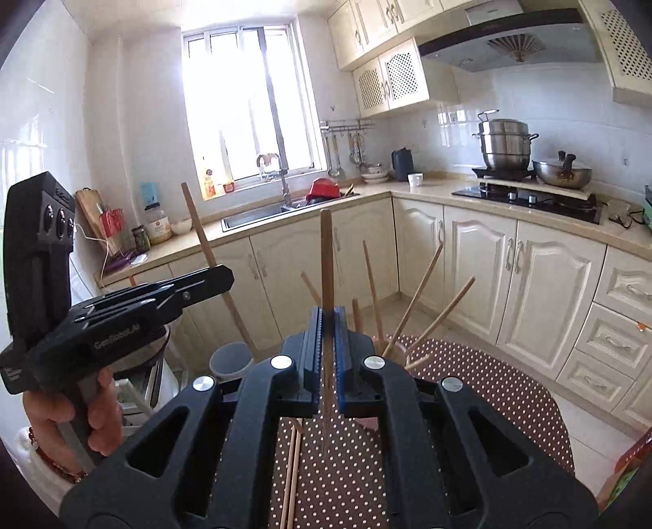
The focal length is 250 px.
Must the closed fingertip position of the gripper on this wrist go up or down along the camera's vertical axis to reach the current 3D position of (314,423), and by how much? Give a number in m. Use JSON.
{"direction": "down", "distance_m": 0.211}

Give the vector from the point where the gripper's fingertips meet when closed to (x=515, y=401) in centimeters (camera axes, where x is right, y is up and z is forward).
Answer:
(26.6, -17.7, 10.3)

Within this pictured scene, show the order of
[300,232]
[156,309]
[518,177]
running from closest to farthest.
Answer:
[156,309]
[518,177]
[300,232]

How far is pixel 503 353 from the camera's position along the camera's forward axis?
3.147 ft

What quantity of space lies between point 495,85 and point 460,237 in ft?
3.30

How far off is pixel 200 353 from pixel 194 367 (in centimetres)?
10.4

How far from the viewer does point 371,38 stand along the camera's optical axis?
1.21 meters

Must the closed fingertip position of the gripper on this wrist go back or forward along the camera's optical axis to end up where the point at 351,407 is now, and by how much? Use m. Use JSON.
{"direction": "back", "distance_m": 0.062}

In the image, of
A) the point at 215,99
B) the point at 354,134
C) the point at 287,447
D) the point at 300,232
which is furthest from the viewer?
the point at 354,134

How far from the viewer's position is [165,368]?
0.73 metres

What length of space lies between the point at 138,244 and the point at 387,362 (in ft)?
4.99

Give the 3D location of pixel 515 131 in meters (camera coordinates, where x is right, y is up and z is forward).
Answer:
(0.854, 0.543, 0.804)

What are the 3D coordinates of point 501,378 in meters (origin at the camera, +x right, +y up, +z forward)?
(0.269, -0.196, 0.282)

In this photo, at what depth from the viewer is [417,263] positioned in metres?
1.44

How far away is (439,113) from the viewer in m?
1.50

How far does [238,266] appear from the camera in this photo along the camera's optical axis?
1.17m

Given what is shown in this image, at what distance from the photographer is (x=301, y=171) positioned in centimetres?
183.1

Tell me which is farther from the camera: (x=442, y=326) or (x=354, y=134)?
(x=354, y=134)

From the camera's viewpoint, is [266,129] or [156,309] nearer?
[156,309]

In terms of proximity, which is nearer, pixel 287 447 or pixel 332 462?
pixel 332 462

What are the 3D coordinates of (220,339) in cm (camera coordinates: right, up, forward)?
(-57.7, -47.8, 121.9)

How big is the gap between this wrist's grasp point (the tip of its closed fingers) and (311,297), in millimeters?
1287

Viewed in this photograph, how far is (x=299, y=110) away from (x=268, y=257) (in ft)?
4.07

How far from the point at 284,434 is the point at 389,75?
190.0cm

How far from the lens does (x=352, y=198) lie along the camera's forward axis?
138.0 centimetres

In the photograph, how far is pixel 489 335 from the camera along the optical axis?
1030 millimetres

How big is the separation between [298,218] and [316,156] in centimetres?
84.8
